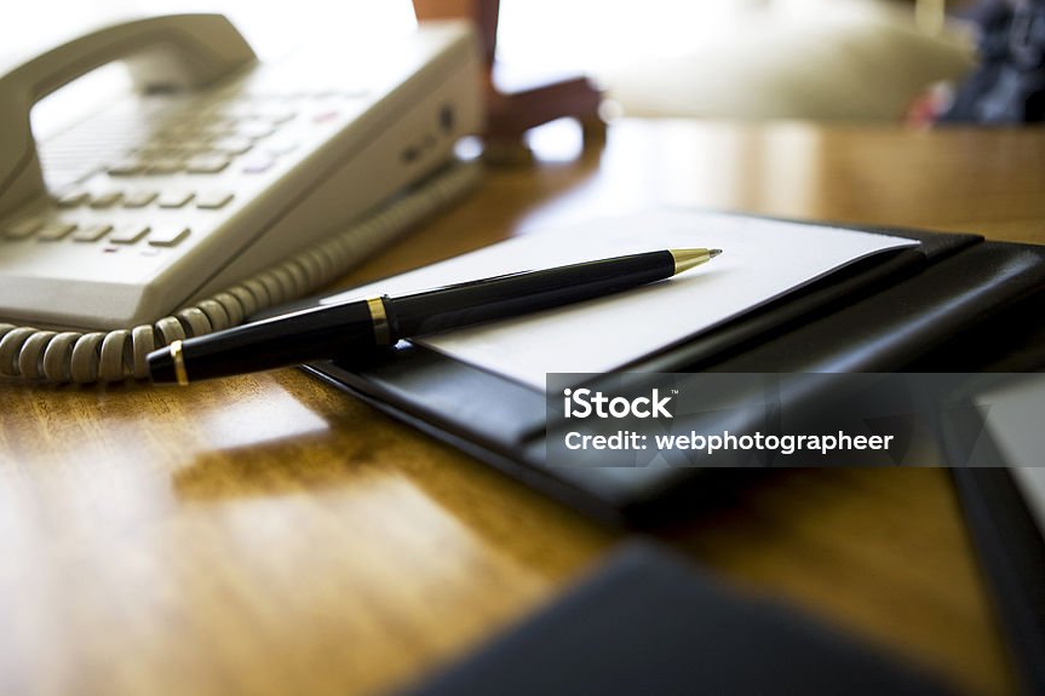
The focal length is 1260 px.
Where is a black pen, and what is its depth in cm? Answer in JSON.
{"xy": [407, 314], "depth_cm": 29.7}
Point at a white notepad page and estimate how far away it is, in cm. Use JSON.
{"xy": [638, 309], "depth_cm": 30.0}
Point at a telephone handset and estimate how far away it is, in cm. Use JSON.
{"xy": [10, 137], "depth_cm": 42.8}
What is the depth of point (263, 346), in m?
0.289
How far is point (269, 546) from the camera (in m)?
0.242
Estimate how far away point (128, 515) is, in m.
0.257
